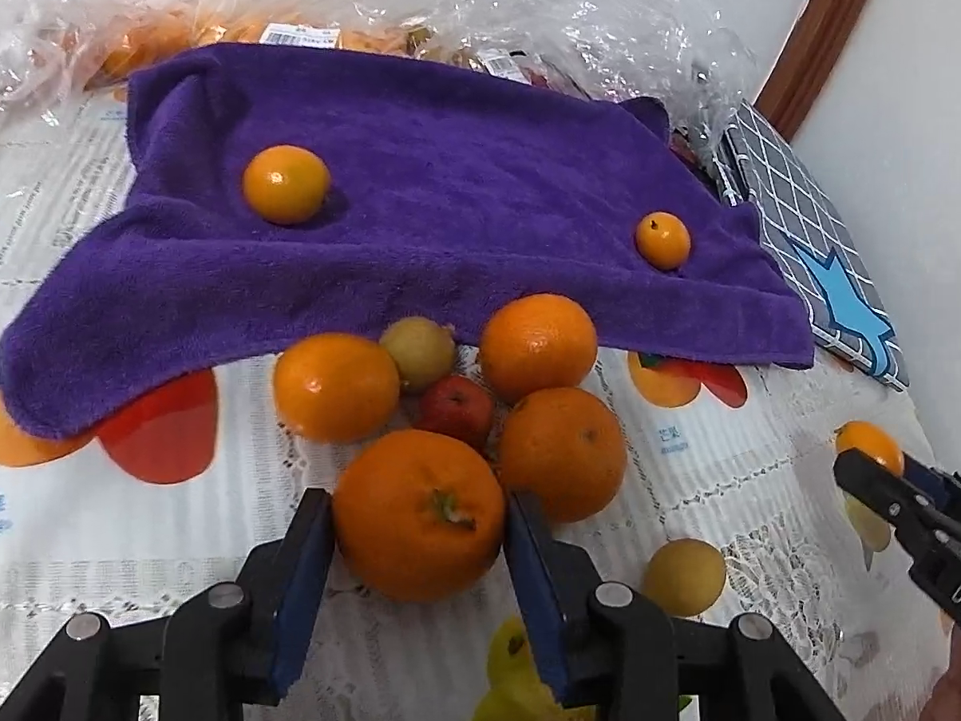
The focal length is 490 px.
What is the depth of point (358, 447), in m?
0.147
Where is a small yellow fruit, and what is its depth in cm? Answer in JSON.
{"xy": [685, 578], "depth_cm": 12.5}
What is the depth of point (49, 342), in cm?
11.1
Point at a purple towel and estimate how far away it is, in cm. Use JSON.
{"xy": [476, 192], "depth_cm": 24.4}
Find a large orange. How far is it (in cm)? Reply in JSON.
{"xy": [418, 506], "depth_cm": 10.1}
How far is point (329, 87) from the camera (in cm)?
26.4
